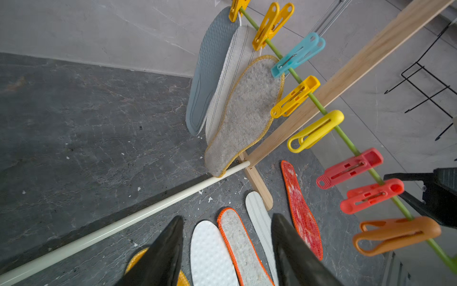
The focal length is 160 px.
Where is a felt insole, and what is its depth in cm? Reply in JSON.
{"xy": [256, 93], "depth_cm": 20.8}
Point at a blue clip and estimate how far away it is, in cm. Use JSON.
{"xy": [311, 45], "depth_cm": 15.1}
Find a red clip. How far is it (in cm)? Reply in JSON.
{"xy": [370, 159], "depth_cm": 13.9}
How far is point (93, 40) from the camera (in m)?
0.353
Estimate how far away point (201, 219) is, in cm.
29.7
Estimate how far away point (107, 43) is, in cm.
36.9
